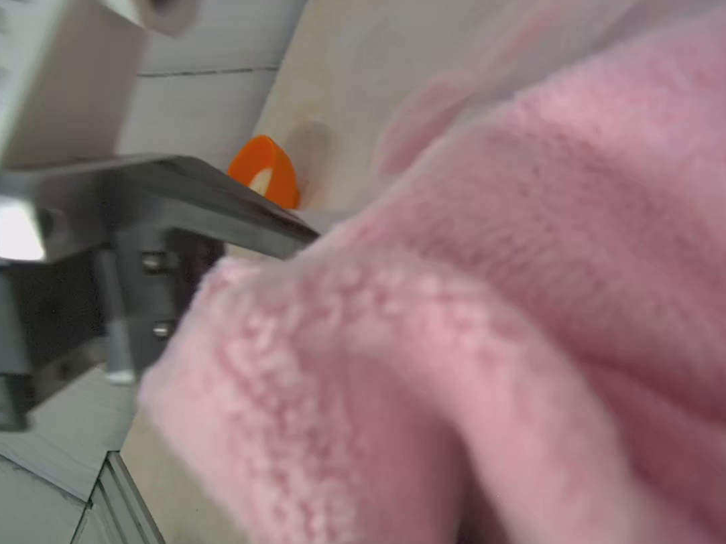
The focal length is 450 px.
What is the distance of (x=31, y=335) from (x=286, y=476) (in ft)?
0.344

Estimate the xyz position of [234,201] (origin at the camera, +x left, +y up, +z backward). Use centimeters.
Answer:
(3.7, 1.9, -14.2)

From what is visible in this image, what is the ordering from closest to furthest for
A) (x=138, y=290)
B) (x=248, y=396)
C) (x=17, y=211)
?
(x=248, y=396), (x=17, y=211), (x=138, y=290)

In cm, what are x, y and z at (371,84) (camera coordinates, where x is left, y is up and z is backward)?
(-1.4, 20.0, -52.0)

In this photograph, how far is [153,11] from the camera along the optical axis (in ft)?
0.428

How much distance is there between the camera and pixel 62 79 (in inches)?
5.30

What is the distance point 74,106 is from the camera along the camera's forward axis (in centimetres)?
14.1

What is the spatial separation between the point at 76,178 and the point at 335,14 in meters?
0.584

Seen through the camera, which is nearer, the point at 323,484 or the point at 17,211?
the point at 323,484

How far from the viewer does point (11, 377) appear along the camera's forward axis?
0.426ft

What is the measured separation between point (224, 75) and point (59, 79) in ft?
1.901

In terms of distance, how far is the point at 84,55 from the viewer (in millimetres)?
136

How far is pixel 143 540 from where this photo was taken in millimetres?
557

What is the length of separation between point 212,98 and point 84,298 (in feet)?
1.913

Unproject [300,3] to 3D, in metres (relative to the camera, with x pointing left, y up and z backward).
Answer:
(0.086, 0.369, -0.685)

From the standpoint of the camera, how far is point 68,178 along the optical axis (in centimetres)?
12.6

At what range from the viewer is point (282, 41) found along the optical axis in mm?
686

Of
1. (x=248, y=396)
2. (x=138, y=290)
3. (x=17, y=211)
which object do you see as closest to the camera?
(x=248, y=396)

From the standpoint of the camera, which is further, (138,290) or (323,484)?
(138,290)

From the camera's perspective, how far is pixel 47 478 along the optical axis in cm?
65.5

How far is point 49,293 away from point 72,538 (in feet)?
2.360

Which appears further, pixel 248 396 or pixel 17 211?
pixel 17 211
